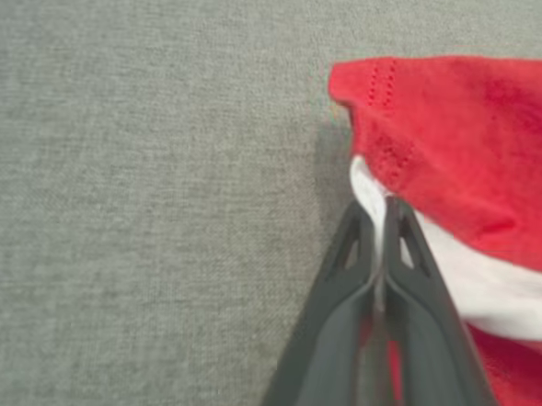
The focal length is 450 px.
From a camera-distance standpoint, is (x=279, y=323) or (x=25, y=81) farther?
(x=25, y=81)

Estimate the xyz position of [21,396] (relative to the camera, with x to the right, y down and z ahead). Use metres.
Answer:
(-0.044, 0.035, 0.091)

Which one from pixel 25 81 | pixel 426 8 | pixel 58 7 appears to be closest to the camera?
pixel 25 81

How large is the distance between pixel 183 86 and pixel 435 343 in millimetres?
108

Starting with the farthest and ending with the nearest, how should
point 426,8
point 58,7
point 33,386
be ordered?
point 426,8
point 58,7
point 33,386

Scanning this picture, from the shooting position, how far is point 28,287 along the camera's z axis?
4.06 inches

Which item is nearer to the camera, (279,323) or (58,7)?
(279,323)

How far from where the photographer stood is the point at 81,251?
4.28 inches

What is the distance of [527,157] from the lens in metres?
0.129

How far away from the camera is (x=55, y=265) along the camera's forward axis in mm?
106

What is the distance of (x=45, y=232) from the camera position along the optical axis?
0.111m

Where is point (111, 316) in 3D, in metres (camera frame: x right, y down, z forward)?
(-0.032, 0.023, 0.101)

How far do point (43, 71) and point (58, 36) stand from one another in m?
0.018

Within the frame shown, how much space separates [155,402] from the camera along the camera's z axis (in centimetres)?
9.2

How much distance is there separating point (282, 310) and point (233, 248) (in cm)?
1.9

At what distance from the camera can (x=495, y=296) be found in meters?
0.105

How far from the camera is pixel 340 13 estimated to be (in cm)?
18.4

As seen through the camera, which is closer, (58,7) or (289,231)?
(289,231)

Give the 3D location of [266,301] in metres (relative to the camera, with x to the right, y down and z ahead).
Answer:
(-0.001, 0.023, 0.105)

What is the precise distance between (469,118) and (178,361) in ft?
0.353

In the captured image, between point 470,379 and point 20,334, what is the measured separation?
8.4cm

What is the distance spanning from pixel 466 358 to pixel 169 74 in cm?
11.9

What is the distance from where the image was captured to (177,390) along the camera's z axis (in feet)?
0.306
